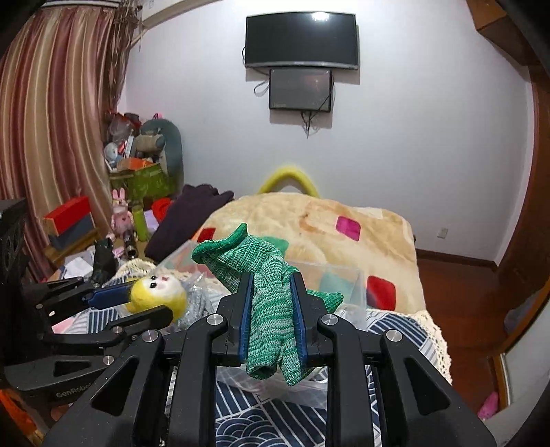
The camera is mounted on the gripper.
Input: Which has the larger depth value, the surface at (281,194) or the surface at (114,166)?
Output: That's the surface at (114,166).
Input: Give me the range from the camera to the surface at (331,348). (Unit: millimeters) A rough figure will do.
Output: That's 63 mm.
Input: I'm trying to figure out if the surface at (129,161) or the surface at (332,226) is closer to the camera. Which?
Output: The closer one is the surface at (332,226).
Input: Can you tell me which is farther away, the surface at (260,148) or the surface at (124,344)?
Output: I'd go with the surface at (260,148).
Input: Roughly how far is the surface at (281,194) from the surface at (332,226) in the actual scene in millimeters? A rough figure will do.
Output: Roughly 238 mm in a straight line.
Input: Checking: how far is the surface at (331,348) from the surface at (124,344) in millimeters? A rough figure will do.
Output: Just about 116 mm.
